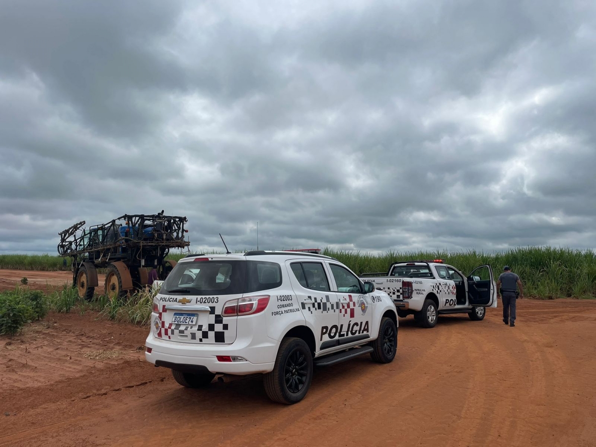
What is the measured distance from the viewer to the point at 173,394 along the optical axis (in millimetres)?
5895

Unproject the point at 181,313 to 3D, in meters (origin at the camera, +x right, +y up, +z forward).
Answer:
(-1.38, -1.06, 5.17)

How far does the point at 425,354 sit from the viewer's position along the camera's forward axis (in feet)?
26.5

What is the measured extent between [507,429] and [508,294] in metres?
8.40

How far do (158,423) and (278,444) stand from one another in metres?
1.50

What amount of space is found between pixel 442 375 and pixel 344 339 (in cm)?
160

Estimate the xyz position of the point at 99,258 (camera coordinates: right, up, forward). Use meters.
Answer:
(-6.82, -1.19, 15.07)

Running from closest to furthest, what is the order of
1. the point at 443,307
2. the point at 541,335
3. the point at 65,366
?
1. the point at 65,366
2. the point at 541,335
3. the point at 443,307

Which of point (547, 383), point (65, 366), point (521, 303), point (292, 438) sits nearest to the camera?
point (292, 438)

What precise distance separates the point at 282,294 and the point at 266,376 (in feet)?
3.15

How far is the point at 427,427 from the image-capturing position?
4.53 metres

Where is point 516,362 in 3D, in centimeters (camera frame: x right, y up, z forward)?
(366, -233, 735)

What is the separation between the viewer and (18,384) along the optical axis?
252 inches

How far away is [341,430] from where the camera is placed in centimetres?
446

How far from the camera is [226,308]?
4.88 metres

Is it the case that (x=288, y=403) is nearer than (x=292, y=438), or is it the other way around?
(x=292, y=438)

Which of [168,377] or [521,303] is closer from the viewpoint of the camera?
[168,377]

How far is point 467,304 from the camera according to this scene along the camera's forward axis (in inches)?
496

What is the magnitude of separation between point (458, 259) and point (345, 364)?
55.7ft

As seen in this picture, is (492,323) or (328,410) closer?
(328,410)

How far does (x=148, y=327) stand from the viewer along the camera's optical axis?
34.0 feet

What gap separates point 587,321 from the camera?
12.5 metres

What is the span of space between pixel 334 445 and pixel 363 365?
3405 millimetres
